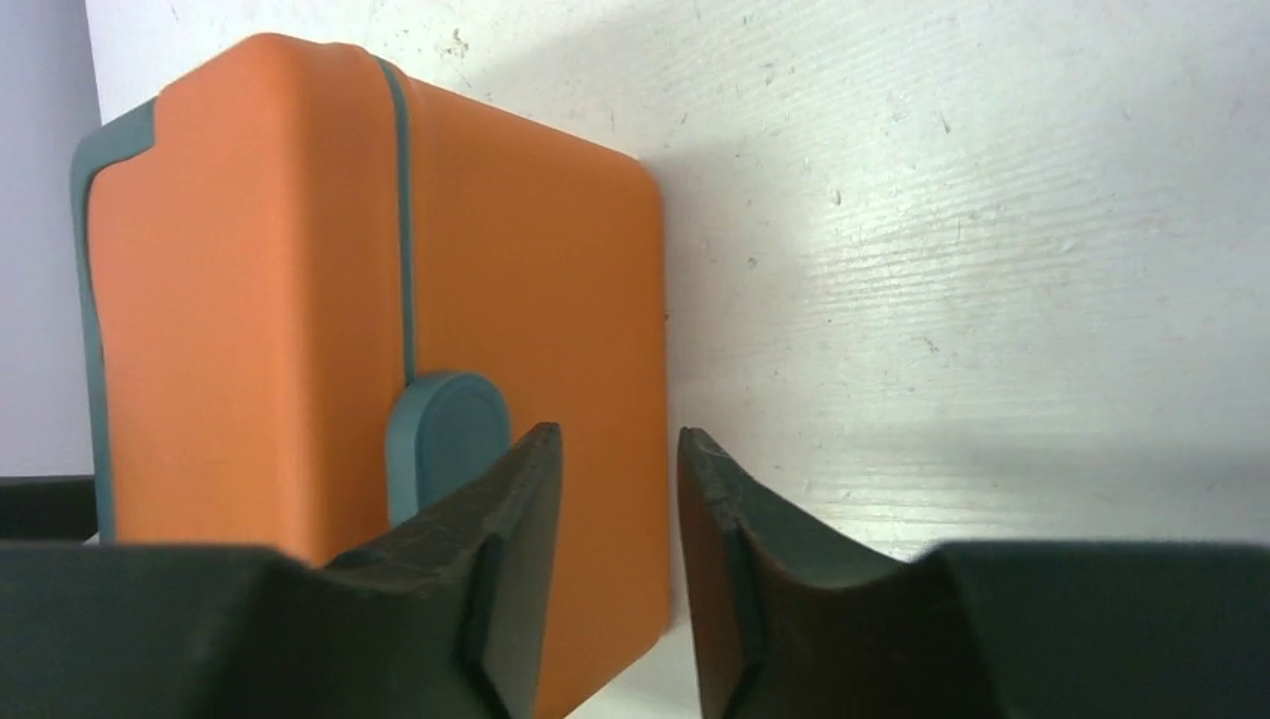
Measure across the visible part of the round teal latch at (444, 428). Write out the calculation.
Physical size ≈ 3.4 cm
Edge pixels: (387, 464), (500, 394)
Size in the image = √((500 − 387)² + (464 − 394)²) = 133 px
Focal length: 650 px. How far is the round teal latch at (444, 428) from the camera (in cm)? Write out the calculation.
Distance = focal length × physical size / size in the image = 650 × 3.4 / 133 = 16.6 cm
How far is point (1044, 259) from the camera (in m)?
0.187
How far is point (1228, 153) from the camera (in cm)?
16.2
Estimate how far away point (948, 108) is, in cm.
19.9
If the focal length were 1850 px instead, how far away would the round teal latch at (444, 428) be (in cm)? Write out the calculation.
Distance = focal length × physical size / size in the image = 1850 × 3.4 / 133 = 47.3 cm
